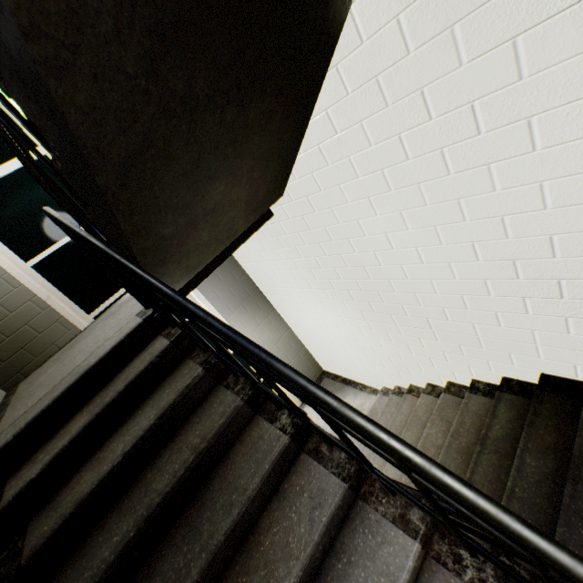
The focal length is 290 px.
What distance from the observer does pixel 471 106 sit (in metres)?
1.45

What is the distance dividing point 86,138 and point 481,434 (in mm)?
3171

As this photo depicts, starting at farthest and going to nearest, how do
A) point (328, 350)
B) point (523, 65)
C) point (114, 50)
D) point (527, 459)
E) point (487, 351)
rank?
point (328, 350) > point (487, 351) > point (527, 459) > point (523, 65) > point (114, 50)

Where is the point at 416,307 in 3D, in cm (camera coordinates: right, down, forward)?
(119, 15, 277)

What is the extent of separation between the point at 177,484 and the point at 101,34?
179cm

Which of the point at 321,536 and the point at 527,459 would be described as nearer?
the point at 321,536

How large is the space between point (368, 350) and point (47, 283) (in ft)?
13.3

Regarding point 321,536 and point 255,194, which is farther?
point 255,194

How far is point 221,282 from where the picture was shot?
4492mm

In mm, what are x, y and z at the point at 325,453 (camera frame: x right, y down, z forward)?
(180, 853, 1537)

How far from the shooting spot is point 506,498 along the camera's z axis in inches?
76.5

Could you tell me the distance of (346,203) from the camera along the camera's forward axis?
239 centimetres

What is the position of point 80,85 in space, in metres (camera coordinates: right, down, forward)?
(-0.51, -0.50, 0.71)

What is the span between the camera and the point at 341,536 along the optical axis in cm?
137

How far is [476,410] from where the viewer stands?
2770mm

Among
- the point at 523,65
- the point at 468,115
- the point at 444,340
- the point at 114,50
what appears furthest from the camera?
the point at 444,340

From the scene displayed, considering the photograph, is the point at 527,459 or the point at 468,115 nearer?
the point at 468,115

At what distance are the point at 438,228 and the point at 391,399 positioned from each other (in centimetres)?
291

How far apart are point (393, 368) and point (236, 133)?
11.6 feet

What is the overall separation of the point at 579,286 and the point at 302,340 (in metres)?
4.06

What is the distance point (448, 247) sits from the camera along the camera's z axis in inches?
82.4

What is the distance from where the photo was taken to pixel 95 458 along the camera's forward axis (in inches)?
68.6

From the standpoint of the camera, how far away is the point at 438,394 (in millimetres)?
3449
